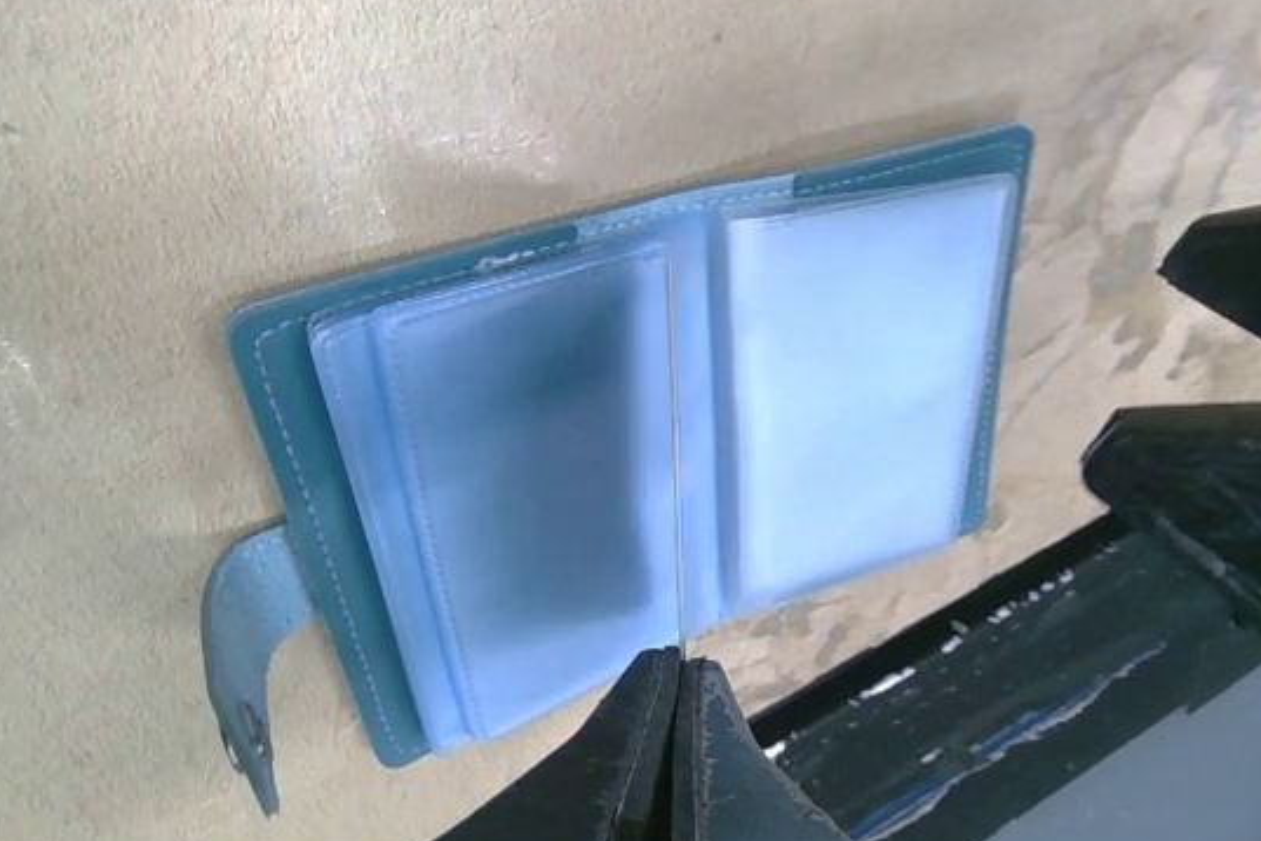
The card holder at 625,416 is at a depth of 19.2cm.
The maximum extent of the card holder at 625,416 is roughly 15.4cm.
